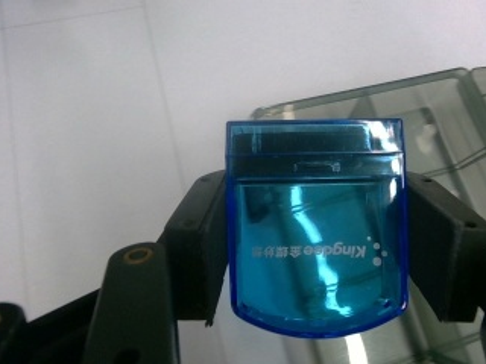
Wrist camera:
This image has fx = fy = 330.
(1) In this image, is the small blue translucent case narrower than 1.9 centimetres? Write 1 for yes and 0 for no.
Solution: 0
(2) Estimate how far from the lens the small blue translucent case is. (Unit: cm)
Solution: 8 centimetres
